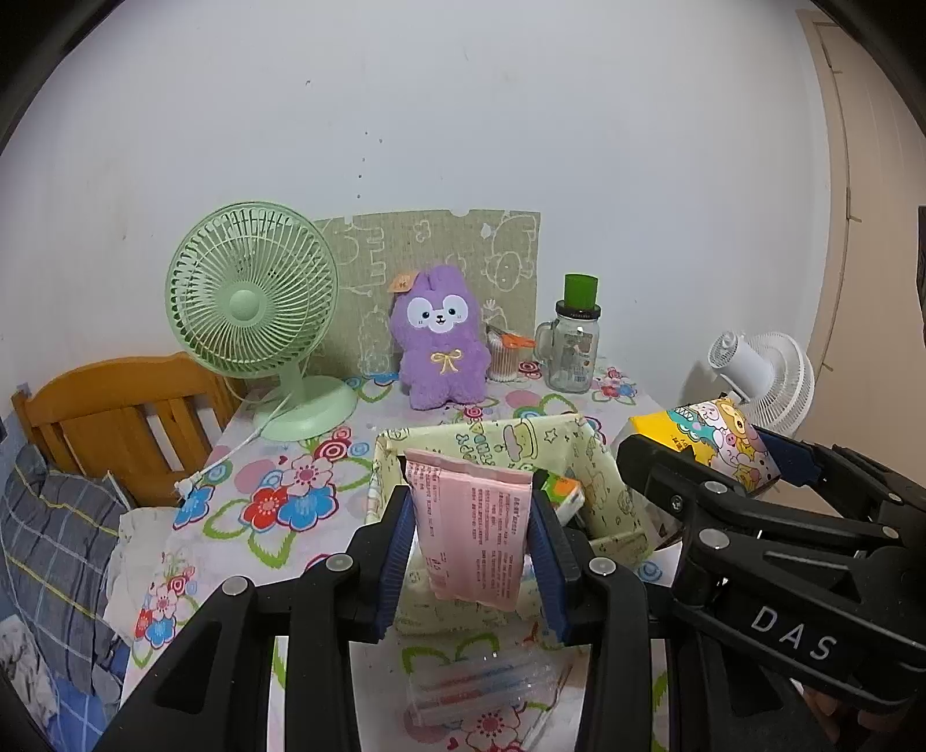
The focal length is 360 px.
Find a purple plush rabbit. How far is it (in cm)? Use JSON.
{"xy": [435, 319], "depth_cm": 50.2}
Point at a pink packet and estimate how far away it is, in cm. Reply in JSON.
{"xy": [470, 510], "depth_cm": 10.5}
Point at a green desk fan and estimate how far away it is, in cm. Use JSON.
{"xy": [252, 277], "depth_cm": 30.7}
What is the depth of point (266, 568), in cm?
27.5
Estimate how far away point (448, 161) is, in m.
0.468
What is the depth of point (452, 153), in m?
0.461
